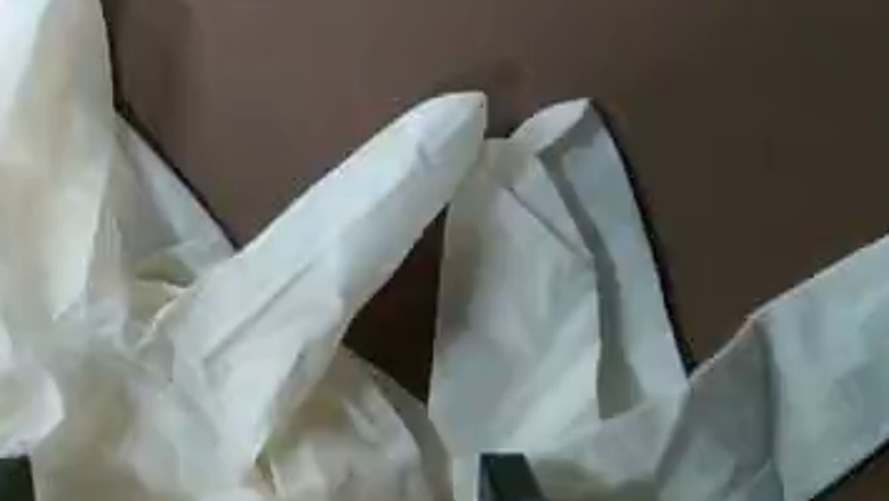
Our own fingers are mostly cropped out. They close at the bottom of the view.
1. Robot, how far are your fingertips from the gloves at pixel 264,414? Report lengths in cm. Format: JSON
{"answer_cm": 1.8}
